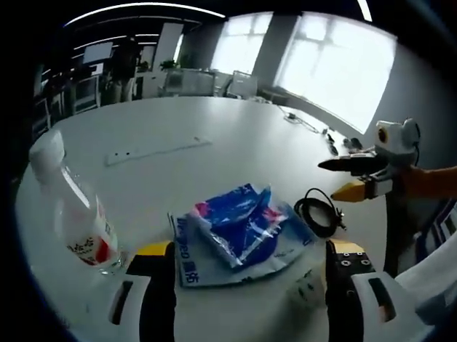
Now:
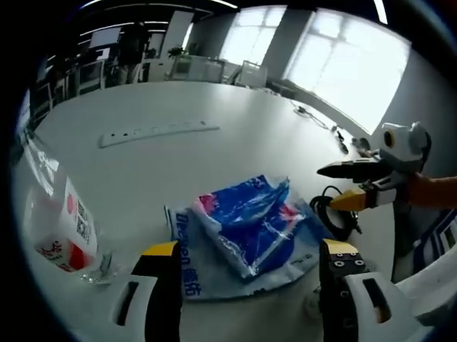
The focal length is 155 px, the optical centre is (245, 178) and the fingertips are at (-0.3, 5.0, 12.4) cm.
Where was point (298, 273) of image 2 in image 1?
[281, 264]
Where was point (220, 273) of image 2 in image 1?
[214, 264]
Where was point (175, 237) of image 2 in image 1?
[177, 236]
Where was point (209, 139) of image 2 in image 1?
[203, 153]
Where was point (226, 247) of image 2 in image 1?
[217, 242]
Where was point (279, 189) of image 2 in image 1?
[261, 194]
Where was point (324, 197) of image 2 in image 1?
[306, 199]
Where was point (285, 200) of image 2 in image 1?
[268, 203]
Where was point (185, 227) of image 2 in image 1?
[184, 228]
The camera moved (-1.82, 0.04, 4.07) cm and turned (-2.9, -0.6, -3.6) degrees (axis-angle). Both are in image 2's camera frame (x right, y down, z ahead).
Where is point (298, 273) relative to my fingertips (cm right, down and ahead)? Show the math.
Match in image 1: (281, 264)
Lens distortion: too large to triangulate
Depth: about 15.1 cm
Right of the camera: about 6.3 cm
Down from the camera: about 11.4 cm
Offset = (right, down, depth) - fingertips = (6.3, 11.4, 15.1) - (-0.3, 5.0, 12.4) = (6.6, 6.4, 2.7) cm
Would closing now pinch that exact spot? no
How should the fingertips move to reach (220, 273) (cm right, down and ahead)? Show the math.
Match in image 1: (214, 264)
Lens distortion: large, but it has little effect on this depth
With the camera's turn undone = (214, 264) rotated by (2.9, 0.6, 3.6) degrees = (212, 252)
Disparity in y = 252 - 273 = -21 px
Pixels from centre = 252 - 178 = 74 px
Depth = (focal length * move down - pixels from centre * move ahead) / disparity = (155 * 0.04 - 74 * 4.07) / (-21) = (6.2 - 301.18) / (-21) = -294.98 / (-21) = 14.0 cm
Right of the camera: about -2.6 cm
Down from the camera: about 10.1 cm
Offset = (right, down, depth) - fingertips = (-2.6, 10.1, 14.0) - (-0.3, 5.0, 12.4) = (-2.3, 5.1, 1.6) cm
Would closing now pinch that exact spot? no
